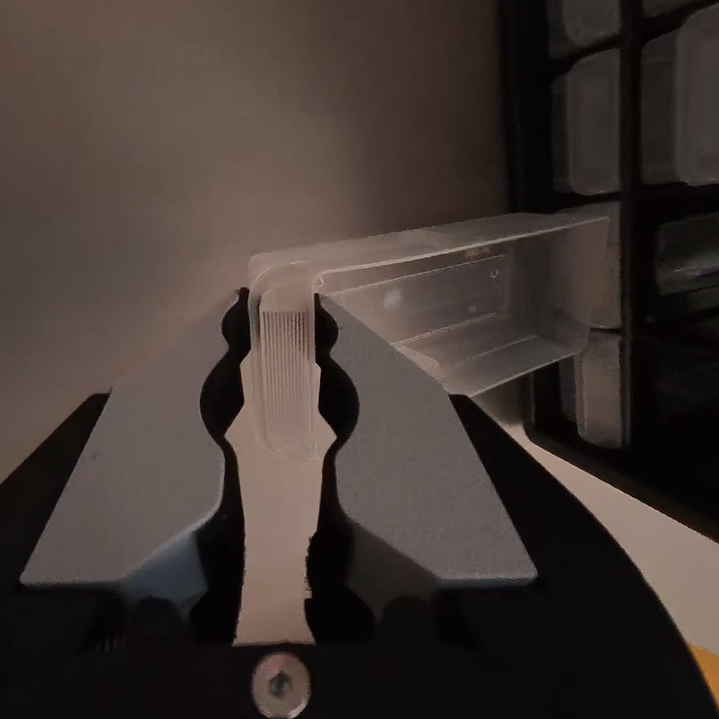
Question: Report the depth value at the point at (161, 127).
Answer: approx. 19.8 cm

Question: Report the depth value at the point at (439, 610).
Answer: approx. 6.7 cm

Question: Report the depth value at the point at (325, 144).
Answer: approx. 22.8 cm

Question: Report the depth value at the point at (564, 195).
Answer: approx. 25.5 cm

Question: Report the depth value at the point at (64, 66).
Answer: approx. 17.8 cm

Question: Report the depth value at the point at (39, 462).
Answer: approx. 7.4 cm

